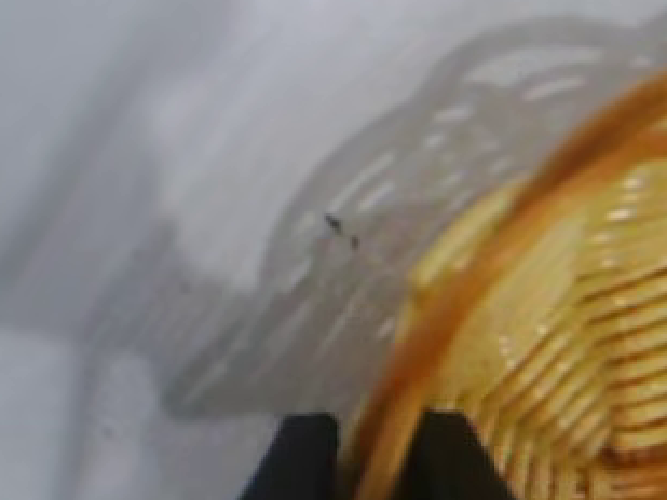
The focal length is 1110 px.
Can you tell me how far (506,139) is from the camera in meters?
0.16

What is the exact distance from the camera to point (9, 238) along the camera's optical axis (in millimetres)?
148

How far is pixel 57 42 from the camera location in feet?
0.47

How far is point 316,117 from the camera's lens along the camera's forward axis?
152mm

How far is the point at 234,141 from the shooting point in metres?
0.15

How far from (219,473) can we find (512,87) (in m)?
0.07

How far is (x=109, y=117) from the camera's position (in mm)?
147

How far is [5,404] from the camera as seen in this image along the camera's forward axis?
0.503ft

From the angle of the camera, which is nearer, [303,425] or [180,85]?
[303,425]

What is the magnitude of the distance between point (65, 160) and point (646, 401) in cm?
8.5

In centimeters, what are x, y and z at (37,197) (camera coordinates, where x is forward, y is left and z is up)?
(14.8, 3.9, 0.7)

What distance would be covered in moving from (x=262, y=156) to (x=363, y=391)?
3.8 cm

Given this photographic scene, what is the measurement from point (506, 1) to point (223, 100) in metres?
0.04

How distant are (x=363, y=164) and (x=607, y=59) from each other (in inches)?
1.51

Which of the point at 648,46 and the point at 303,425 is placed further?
the point at 648,46

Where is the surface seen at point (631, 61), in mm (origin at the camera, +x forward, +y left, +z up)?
(159, -43, 27)

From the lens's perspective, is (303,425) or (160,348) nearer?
(303,425)

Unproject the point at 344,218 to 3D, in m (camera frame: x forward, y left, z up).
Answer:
(0.156, -0.002, 0.004)

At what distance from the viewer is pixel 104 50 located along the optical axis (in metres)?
0.14

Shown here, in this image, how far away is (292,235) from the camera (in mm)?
155

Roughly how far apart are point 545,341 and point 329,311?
0.03 meters
